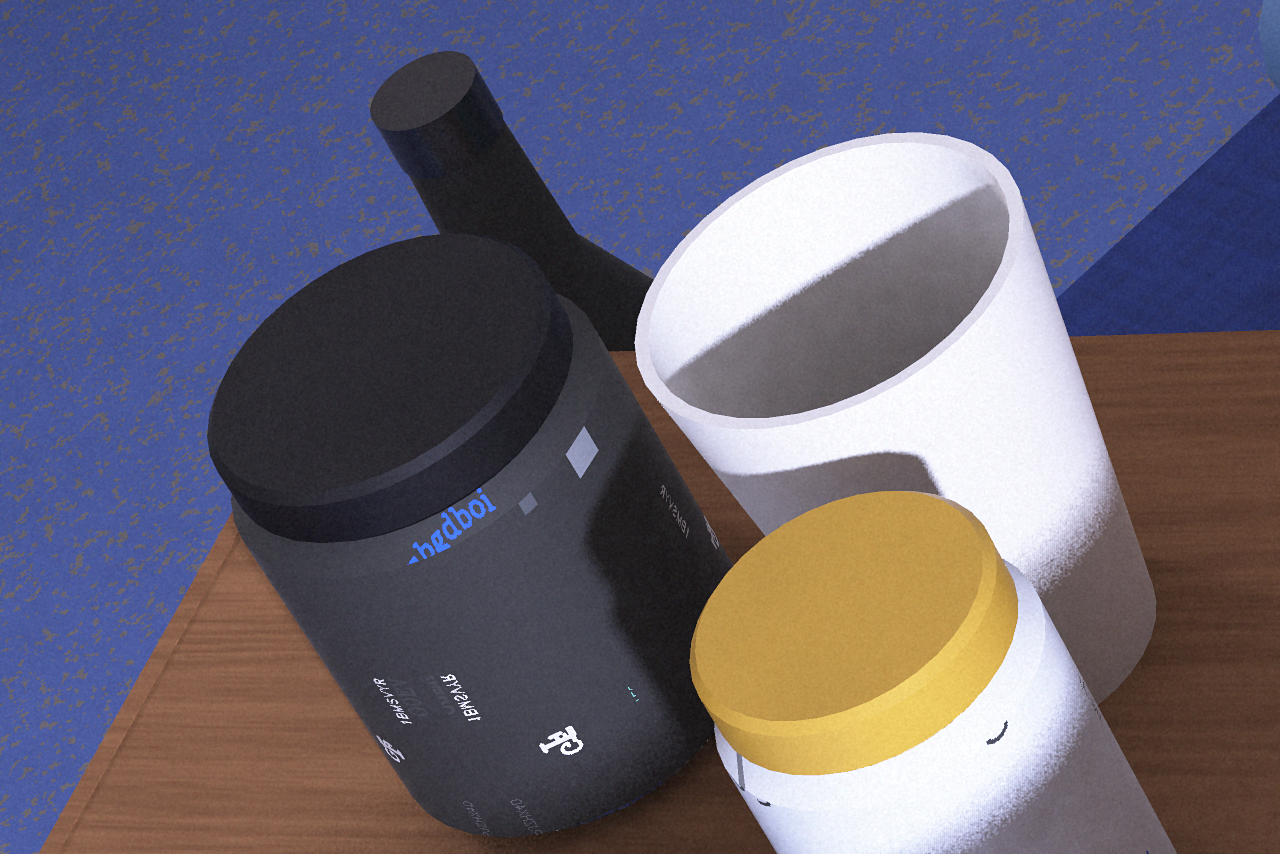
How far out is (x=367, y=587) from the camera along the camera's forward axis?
3.670 feet

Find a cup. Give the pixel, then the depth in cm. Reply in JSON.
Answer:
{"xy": [860, 311], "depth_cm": 113.7}

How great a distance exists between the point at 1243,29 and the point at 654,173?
0.371 meters

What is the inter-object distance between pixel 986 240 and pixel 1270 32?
1.622 ft

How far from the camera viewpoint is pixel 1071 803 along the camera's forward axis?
102.7 cm

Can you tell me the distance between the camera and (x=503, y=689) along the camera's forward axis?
113.6 cm

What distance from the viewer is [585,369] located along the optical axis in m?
1.130

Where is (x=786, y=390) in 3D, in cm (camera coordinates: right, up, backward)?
(3.1, 0.8, -113.6)

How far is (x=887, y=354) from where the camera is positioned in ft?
3.750

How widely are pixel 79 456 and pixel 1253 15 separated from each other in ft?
2.468

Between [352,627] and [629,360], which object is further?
[629,360]

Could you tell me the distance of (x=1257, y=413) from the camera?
46.20 inches

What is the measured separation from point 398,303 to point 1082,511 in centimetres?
15.3

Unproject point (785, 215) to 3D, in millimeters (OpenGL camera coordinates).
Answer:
(30, 44, -1123)

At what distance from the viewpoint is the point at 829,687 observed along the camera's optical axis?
100.5 centimetres

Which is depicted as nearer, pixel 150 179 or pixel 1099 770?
pixel 1099 770

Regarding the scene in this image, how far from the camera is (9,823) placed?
304.2 centimetres

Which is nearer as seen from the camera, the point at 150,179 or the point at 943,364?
the point at 943,364
